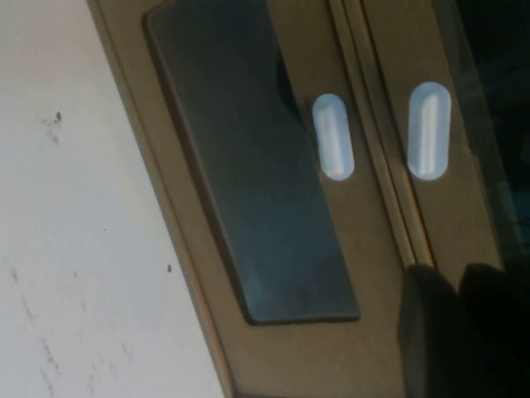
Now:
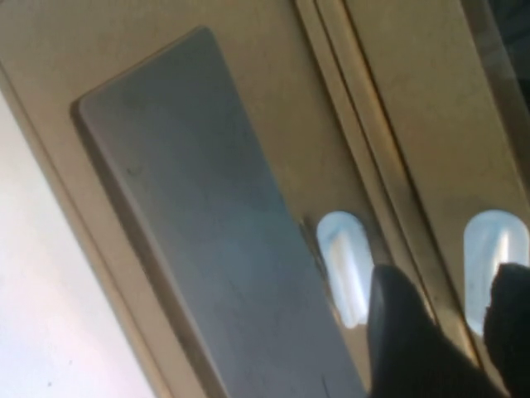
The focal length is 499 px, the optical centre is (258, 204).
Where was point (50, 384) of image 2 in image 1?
[99, 229]
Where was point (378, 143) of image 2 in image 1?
[359, 38]
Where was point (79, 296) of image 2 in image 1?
[124, 173]
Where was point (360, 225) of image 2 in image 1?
[343, 103]
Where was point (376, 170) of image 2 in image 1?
[357, 59]
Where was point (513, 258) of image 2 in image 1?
[440, 116]
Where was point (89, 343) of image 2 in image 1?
[129, 210]
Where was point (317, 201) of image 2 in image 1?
[314, 86]
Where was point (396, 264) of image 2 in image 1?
[365, 131]
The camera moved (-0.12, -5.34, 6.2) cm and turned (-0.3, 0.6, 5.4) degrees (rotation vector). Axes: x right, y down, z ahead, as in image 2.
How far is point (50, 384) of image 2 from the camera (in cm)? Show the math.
In image 1: (99, 229)
Lens distortion: small
Without the rotation = (99, 229) rotated by (0.3, -0.6, -5.4) degrees = (96, 242)
Shift in y = 242 - 384 = -142 px
Pixels from centre = 242 - 204 = 38 px
Depth = (focal length * move down - pixels from centre * move ahead) / shift = (499 * (-5.34) - 38 * 6.2) / (-142) = (-2664.66 - 235.6) / (-142) = -2900.26 / (-142) = 20.4 cm
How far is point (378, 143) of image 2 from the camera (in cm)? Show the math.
In image 1: (359, 38)
Lens distortion: small
Without the rotation = (359, 38) rotated by (0.3, -0.6, -5.4) degrees = (338, 27)
Shift in y = 27 - 143 = -116 px
Pixels from centre = 27 - 204 = -177 px
Depth = (focal length * move down - pixels from centre * move ahead) / shift = (499 * (-5.34) - (-177) * 6.2) / (-116) = (-2664.66 - (-1097.4)) / (-116) = -1567.26 / (-116) = 13.5 cm
